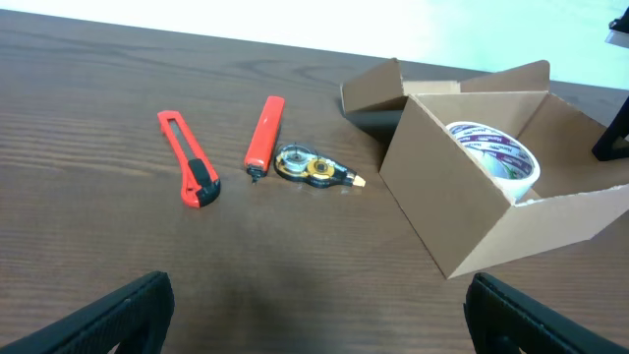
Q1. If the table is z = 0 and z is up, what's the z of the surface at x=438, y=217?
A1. ~3.8 centimetres.

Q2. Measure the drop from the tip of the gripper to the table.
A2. ~14.1 centimetres.

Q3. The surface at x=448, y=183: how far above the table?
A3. ~6.9 centimetres.

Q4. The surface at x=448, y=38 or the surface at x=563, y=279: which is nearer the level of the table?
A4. The surface at x=563, y=279.

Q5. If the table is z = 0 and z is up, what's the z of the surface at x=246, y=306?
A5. ~0.0 centimetres.

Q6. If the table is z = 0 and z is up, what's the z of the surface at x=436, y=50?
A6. ~2.5 centimetres.

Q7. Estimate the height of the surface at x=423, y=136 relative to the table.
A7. ~7.8 centimetres.

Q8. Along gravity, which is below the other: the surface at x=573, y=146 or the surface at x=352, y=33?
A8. The surface at x=352, y=33.

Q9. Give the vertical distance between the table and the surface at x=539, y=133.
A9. ~5.2 centimetres.

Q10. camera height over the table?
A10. ~23.0 centimetres.

